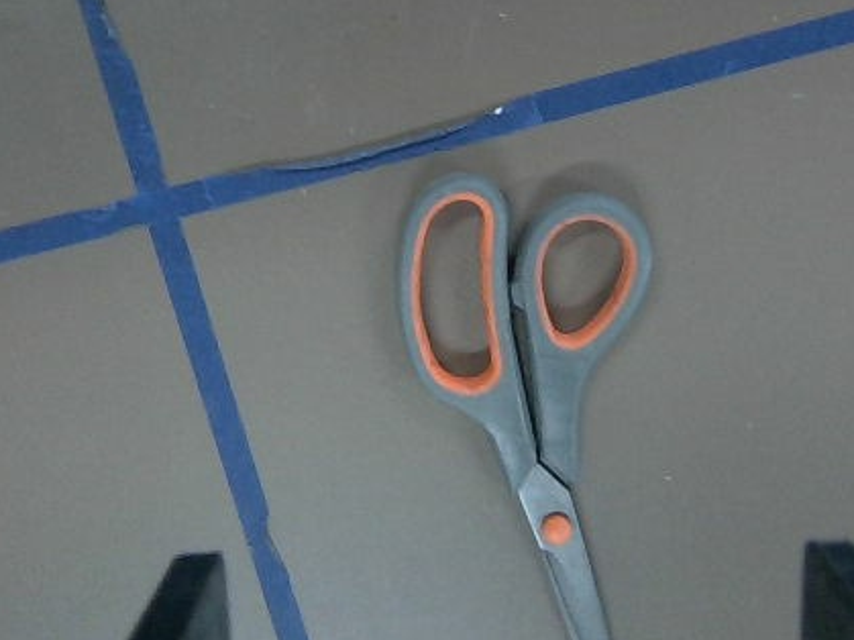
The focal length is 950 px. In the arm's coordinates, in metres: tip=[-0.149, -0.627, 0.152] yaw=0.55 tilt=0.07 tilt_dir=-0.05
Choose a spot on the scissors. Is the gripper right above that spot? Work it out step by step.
Scissors: pixel (526, 396)
Where the gripper would land: (455, 347)
Gap right in the image ≈ 0.022 m
Gap up in the image ≈ -0.016 m
Image right, in the arm's axes = (cos(yaw), sin(yaw)) = (cos(0.55), sin(0.55)) = (0.853, 0.523)
Image up, in the arm's axes = (-sin(yaw), cos(yaw)) = (-0.523, 0.853)
Move = gap right * image right + gap up * image up = 0.022 * (0.853, 0.523) + (-0.016) * (-0.523, 0.853) = (0.027, -0.002) m
Goal = tip + move = (-0.149, -0.627) + (0.027, -0.002) = (-0.122, -0.629) m
Distance to move = sqrt(0.027^2 + (-0.002)^2) = 0.027 m
Lined up (within 0.02 m)? 0.027 >= 0.02, so no
